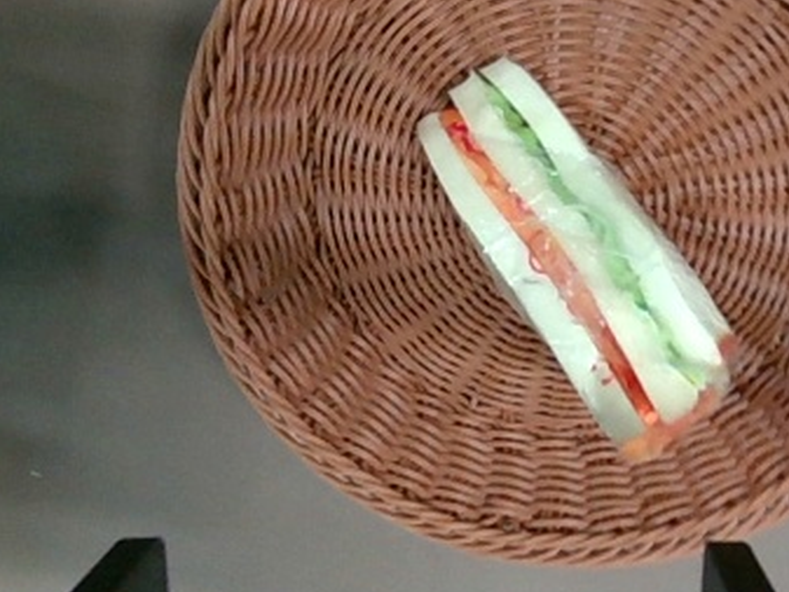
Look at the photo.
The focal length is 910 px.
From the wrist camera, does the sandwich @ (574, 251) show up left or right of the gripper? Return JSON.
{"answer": "right"}
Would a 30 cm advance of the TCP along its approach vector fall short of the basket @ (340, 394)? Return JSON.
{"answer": false}
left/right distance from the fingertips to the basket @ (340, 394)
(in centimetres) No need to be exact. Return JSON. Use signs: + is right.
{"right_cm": -6}
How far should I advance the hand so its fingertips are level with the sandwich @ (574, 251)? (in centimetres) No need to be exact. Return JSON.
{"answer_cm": 14}
